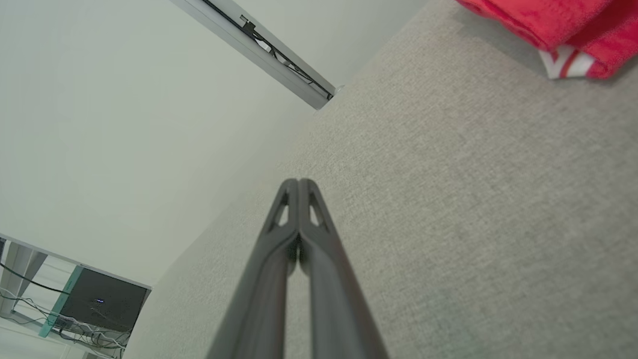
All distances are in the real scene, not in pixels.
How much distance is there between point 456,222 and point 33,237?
1.28 meters

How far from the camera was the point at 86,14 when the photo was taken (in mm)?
534

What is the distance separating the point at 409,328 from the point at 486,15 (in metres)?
0.18

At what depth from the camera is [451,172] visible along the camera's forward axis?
0.580ft

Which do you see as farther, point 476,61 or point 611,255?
point 476,61

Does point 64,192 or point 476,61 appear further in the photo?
point 64,192

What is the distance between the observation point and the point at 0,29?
52.8cm

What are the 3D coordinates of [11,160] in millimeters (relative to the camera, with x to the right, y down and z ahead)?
(-826, -49, 718)

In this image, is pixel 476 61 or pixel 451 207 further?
pixel 476 61

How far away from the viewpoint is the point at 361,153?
25.4cm

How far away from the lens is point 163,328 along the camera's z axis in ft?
1.39

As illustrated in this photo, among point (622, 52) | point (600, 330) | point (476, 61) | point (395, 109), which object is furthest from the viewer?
point (395, 109)

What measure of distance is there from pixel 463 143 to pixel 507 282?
8.3 centimetres

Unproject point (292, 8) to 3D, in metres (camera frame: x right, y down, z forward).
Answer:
(-0.053, -0.340, 0.572)

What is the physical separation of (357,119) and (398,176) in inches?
4.09

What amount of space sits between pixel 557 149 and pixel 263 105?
0.63 metres

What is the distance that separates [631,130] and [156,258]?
3.906ft

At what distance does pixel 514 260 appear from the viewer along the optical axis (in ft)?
0.44

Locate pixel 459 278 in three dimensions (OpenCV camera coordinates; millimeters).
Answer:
(67, 48, 146)

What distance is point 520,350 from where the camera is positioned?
0.386ft

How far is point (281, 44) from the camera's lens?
2.015 ft

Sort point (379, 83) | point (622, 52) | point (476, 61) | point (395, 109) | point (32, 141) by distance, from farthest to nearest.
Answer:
point (32, 141), point (379, 83), point (395, 109), point (476, 61), point (622, 52)

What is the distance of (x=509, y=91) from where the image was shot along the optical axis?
174mm
